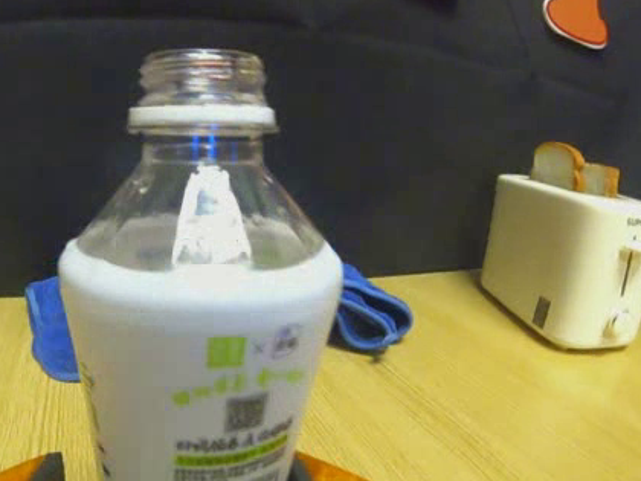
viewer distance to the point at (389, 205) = 0.536 meters
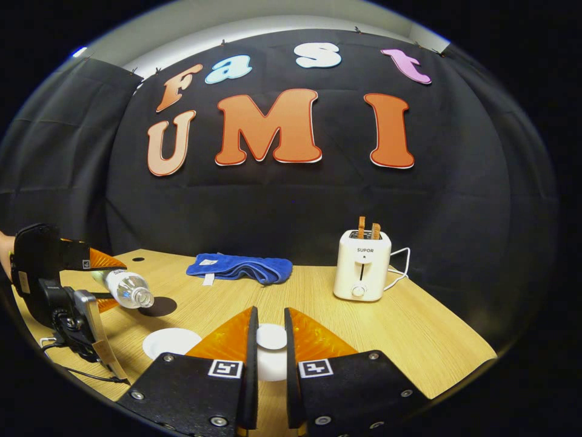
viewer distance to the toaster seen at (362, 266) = 0.366 meters
